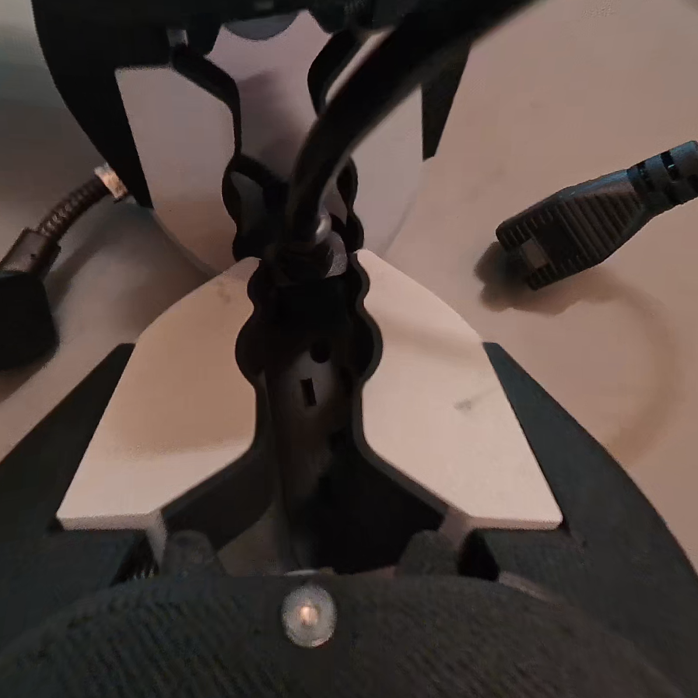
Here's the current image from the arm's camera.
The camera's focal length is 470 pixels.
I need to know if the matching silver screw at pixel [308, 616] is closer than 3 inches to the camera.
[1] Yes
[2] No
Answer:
1
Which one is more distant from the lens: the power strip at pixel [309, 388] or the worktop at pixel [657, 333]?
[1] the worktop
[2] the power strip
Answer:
1
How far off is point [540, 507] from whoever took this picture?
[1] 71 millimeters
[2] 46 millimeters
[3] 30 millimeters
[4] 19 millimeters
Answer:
1
